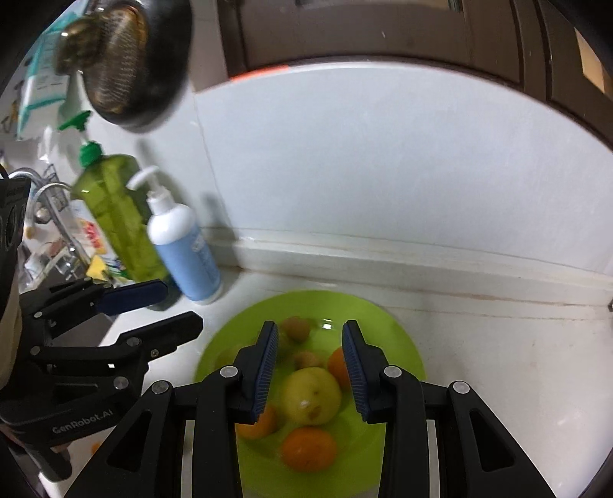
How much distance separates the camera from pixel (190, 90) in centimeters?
18.3 centimeters.
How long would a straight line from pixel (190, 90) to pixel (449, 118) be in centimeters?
26.2 centimeters.
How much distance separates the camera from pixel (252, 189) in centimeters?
26.0 centimeters.
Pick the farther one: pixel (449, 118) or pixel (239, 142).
Pixel (239, 142).
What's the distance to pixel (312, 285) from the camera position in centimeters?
30.4 centimeters.
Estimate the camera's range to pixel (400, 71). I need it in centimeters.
13.6 centimeters.
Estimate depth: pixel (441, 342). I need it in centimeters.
21.8 centimeters.
